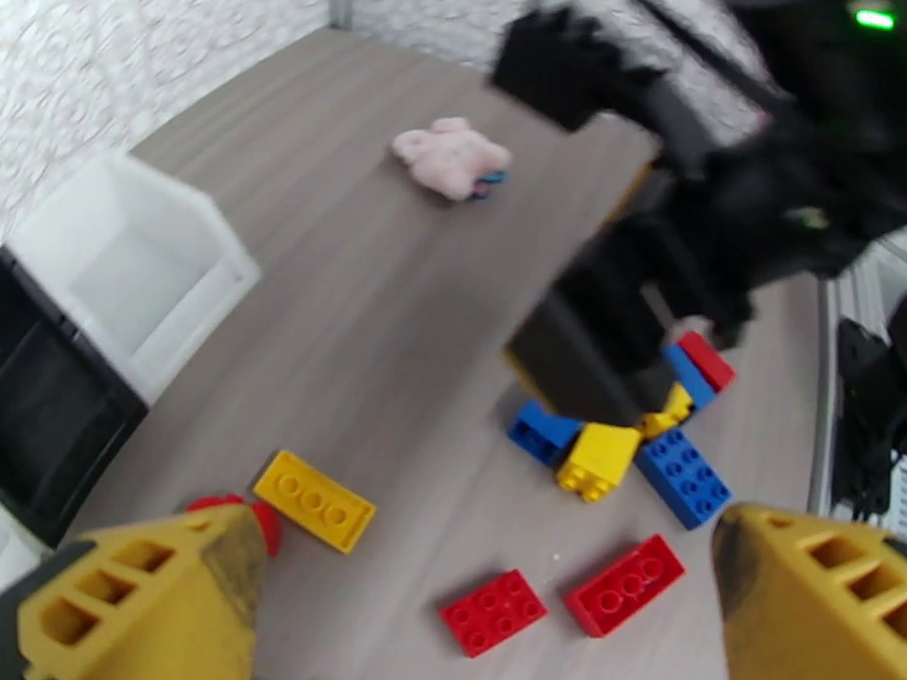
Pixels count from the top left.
Would lining up on the white bin at (135, 252) mean heading right? no
Would lining up on the blue lego at (668, 461) mean heading right? yes
Would lining up on the pink toy mean heading right? no
how far is the blue lego at (668, 461) in front of gripper along the direction its pointing
(in mm) Tell me briefly. 153 millimetres along the approach axis.
Robot self-check: advance 130 millimetres in gripper direction; still short of the white bin at (135, 252)? yes
